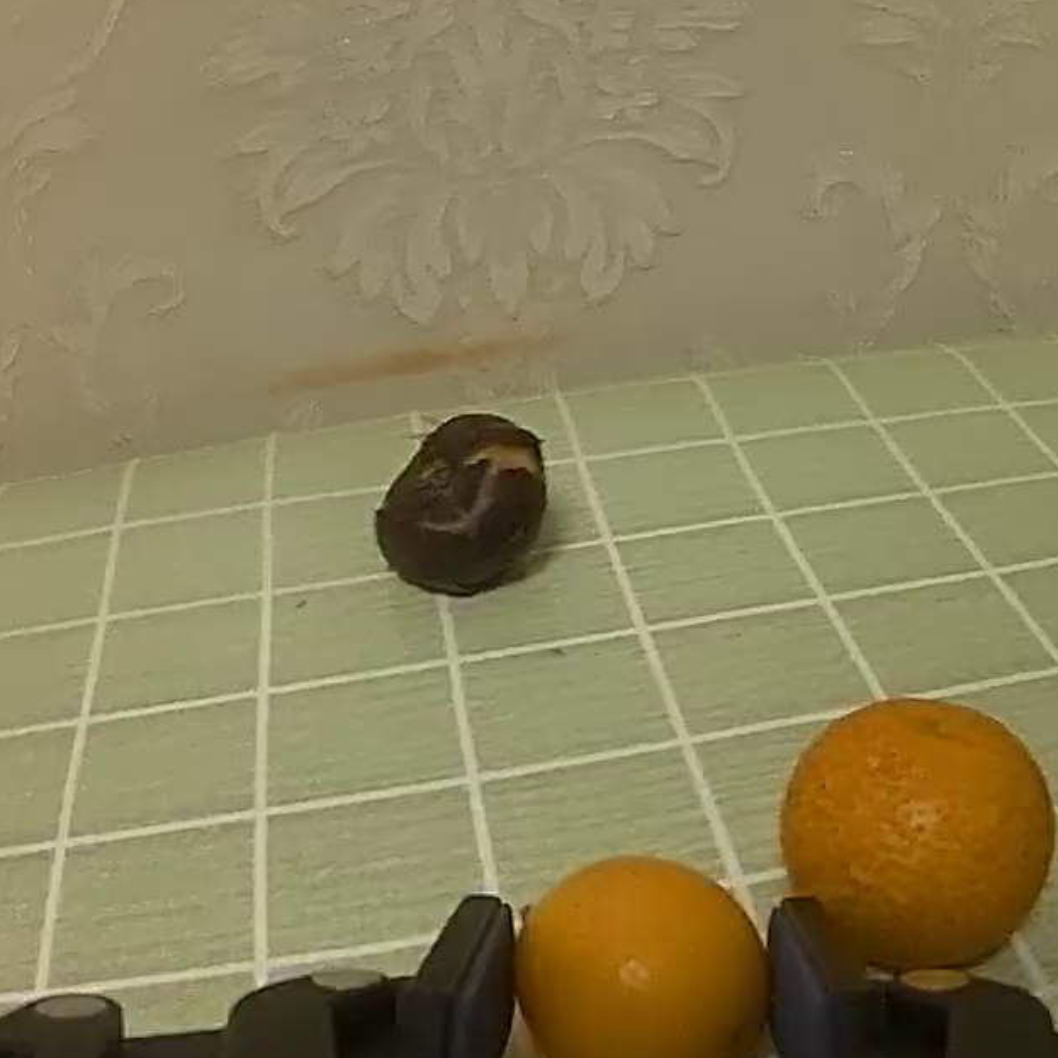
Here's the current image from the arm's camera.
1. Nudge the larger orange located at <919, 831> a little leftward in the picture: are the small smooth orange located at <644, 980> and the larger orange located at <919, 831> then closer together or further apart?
Closer together
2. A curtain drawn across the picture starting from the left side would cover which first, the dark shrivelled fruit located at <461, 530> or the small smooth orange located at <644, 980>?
The dark shrivelled fruit
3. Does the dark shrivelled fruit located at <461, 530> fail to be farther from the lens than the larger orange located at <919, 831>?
No
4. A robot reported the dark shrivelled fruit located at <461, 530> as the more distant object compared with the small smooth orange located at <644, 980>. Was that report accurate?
Yes
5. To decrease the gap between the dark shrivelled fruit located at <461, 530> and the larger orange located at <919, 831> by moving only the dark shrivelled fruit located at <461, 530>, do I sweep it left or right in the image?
Right
